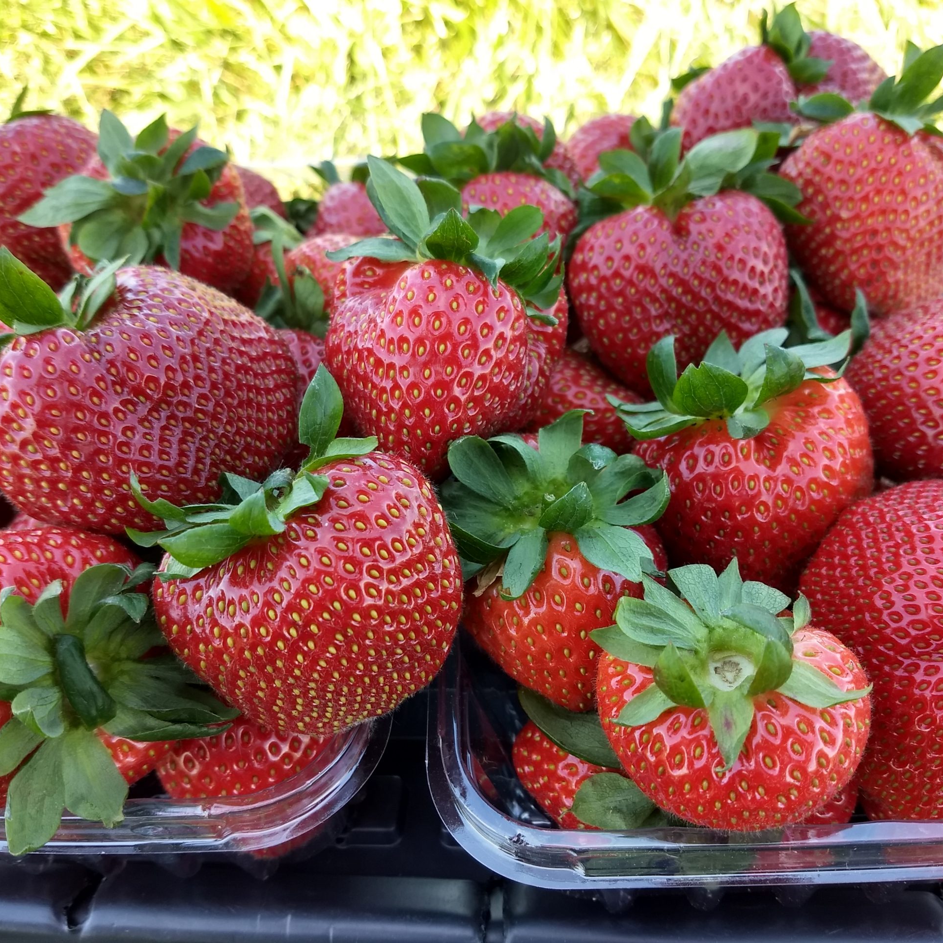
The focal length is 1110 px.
> Looking at this photo, what's the depth of the green strawberry calyx located at (79, 697), in inches? Round it. Number only.
6
